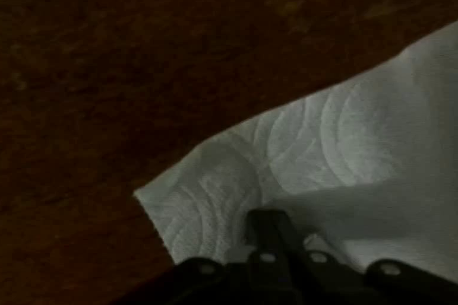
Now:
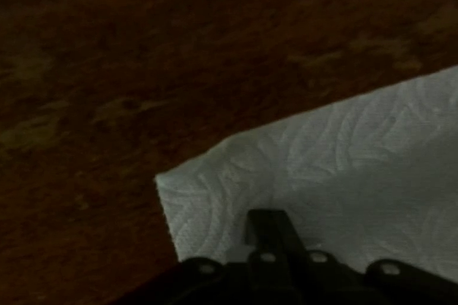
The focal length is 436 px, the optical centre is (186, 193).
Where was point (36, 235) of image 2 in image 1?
out of view
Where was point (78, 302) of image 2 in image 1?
[14, 198]
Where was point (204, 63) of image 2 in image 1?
out of view
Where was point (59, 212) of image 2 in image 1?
out of view
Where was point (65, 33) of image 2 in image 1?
out of view
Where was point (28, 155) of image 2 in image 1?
out of view
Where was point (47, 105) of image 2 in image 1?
out of view
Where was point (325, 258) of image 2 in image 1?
on the gripper
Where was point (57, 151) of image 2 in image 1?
out of view
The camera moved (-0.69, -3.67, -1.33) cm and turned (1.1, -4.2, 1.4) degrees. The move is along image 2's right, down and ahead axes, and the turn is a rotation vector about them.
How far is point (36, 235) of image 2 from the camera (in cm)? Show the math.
In image 1: out of view, so can't triangulate
Depth by eye: about 16.4 cm
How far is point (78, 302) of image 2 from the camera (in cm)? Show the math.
In image 1: (14, 198)
Lens distortion: small
Without the rotation = (14, 198) rotated by (-1.1, 4.2, -1.4) degrees = (50, 210)
Disparity in y = 210 - 302 = -92 px
Pixels from centre = 210 - 193 = 17 px
Depth = (focal length * move down - pixels from centre * move ahead) / disparity = (436 * (-3.67) - 17 * (-1.33)) / (-92) = (-1600.12 - (-22.61)) / (-92) = -1577.51 / (-92) = 17.1 cm
